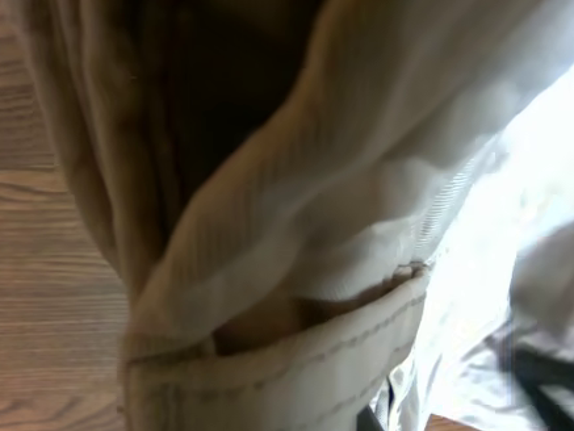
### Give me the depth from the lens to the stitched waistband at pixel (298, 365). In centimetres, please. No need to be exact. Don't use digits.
seven centimetres

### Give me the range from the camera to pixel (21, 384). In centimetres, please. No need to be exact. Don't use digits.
twenty-eight centimetres

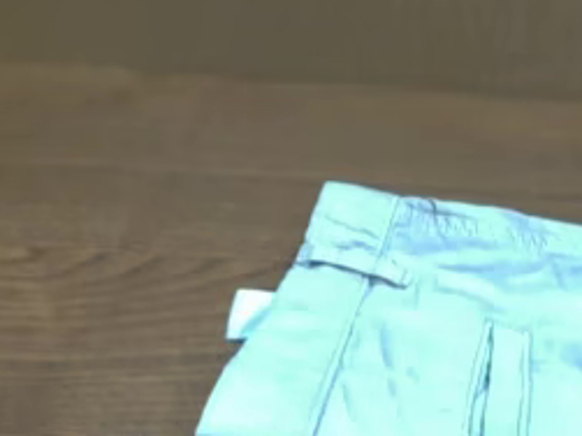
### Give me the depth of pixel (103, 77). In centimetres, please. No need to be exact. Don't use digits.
fifty-seven centimetres

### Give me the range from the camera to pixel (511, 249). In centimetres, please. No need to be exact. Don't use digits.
thirty-seven centimetres

